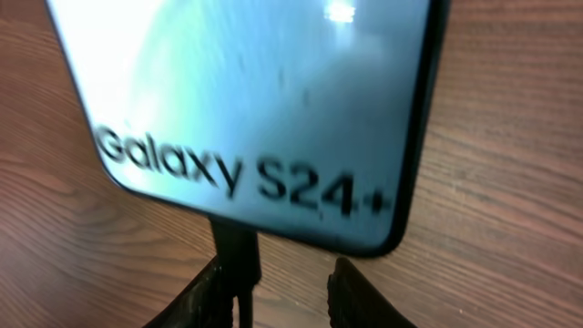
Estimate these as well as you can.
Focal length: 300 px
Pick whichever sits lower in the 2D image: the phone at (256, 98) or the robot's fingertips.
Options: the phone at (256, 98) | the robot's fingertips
the robot's fingertips
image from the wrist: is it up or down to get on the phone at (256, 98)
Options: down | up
up
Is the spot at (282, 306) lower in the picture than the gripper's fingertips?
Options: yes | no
yes
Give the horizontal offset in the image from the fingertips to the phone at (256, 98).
Left: 0.5 cm.
